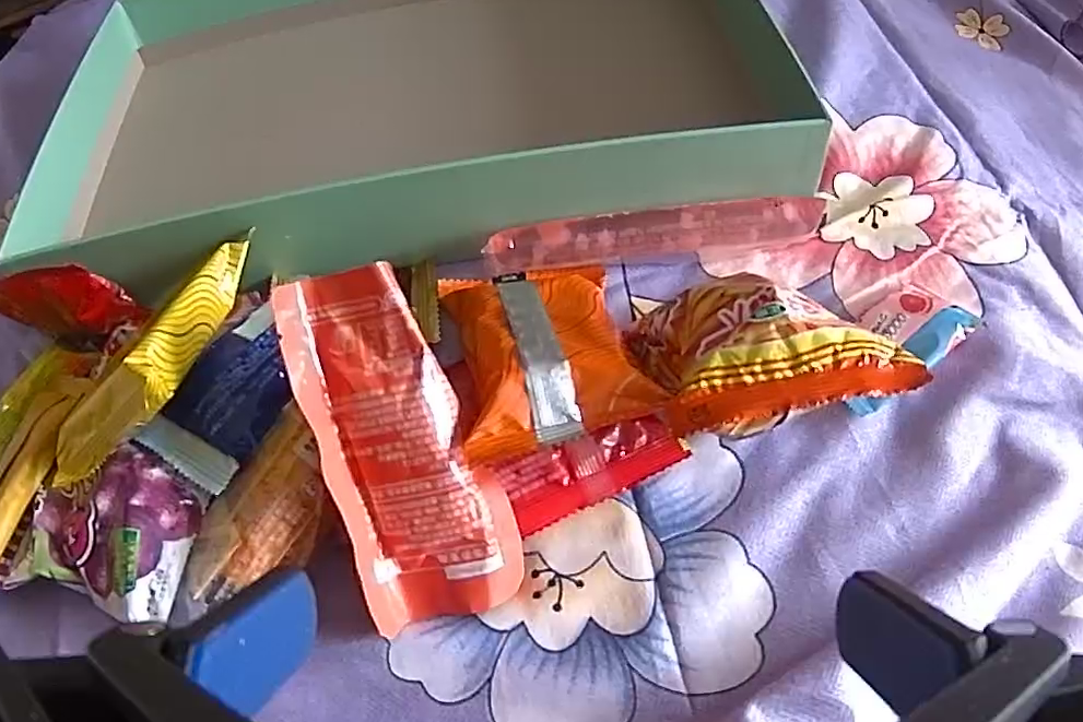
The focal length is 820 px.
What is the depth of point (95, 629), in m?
0.269
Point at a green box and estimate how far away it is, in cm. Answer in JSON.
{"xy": [418, 90], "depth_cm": 43.1}
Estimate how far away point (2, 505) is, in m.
0.261
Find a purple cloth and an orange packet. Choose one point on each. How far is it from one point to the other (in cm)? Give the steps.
Purple cloth: at (1067, 480), depth ~ 28.3 cm
Orange packet: at (430, 524), depth ~ 26.3 cm
Offset across the image ~ 24.7 cm
Depth offset = 28.3 - 26.3 = 2.0 cm
Straight-line distance = sqrt(offset across the image**2 + depth offset**2) = sqrt(24.7**2 + 2.0**2) = 24.8 cm
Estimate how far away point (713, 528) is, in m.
0.287
